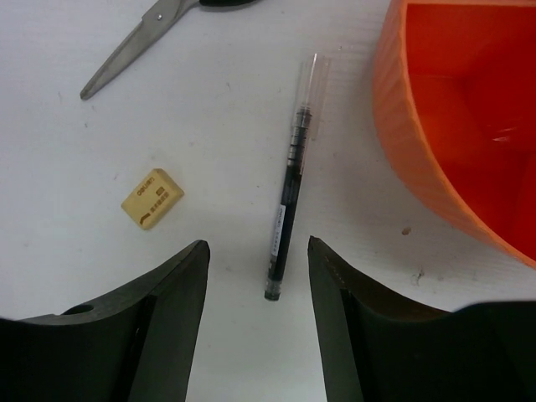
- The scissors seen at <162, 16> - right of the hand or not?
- no
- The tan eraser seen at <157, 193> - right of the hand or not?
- no
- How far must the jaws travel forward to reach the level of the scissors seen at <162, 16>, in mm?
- 127 mm
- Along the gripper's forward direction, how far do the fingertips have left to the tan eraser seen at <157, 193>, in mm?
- 50 mm
